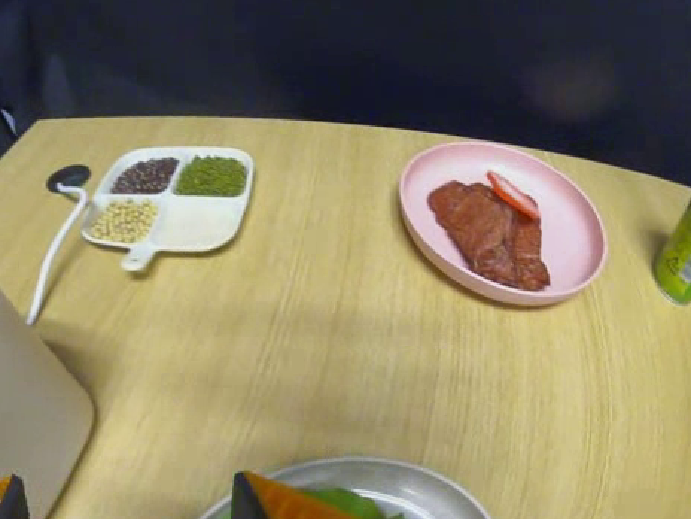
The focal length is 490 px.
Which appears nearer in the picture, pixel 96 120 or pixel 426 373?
pixel 426 373

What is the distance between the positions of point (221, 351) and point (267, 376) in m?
0.04

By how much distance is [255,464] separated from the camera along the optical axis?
0.29 meters

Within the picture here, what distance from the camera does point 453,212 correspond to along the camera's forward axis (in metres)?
0.43

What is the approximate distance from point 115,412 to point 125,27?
2.159ft

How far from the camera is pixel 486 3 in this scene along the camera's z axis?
0.50m

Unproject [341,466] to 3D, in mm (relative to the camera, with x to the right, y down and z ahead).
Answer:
(7, 130, 257)

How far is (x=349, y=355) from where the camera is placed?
350 millimetres

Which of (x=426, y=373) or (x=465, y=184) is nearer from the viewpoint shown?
(x=426, y=373)

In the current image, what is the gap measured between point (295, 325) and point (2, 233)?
0.34 meters

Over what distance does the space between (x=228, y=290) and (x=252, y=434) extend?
0.14 m

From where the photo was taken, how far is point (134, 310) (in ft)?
1.19

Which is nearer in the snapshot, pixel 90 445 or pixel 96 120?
pixel 90 445

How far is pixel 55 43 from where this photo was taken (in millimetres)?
680

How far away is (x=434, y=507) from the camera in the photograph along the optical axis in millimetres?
253

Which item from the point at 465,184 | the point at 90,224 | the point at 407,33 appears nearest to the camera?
the point at 90,224

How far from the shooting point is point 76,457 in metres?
0.25

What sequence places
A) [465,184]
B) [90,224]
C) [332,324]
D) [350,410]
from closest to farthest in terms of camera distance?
[350,410] < [332,324] < [90,224] < [465,184]

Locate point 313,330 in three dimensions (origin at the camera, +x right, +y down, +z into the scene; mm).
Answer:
(-23, 59, 363)

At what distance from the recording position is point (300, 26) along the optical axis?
1.912 ft

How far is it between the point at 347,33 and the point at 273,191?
28.7 centimetres

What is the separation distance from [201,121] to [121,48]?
262 mm

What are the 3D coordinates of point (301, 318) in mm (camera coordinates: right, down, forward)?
(-33, 51, 370)
